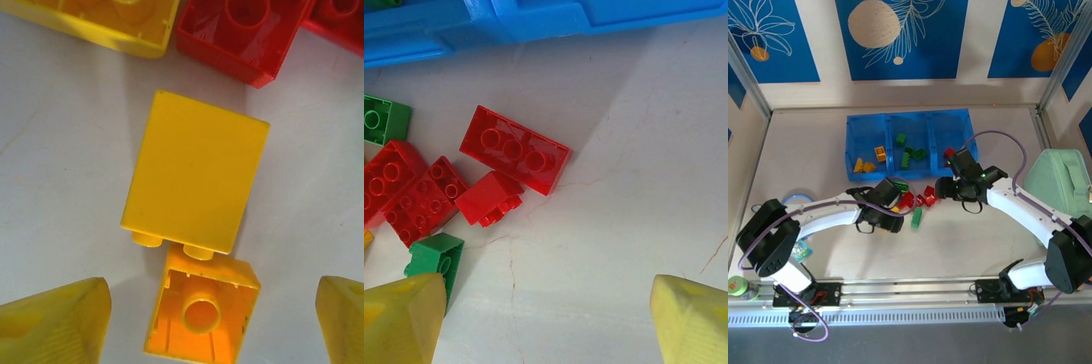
Work out how far the gripper fingertips are from the orange lego @ [202, 318]. A rough figure will do. Reply in plain English.
The gap from the gripper tips to the orange lego @ [202, 318] is around 14 mm.
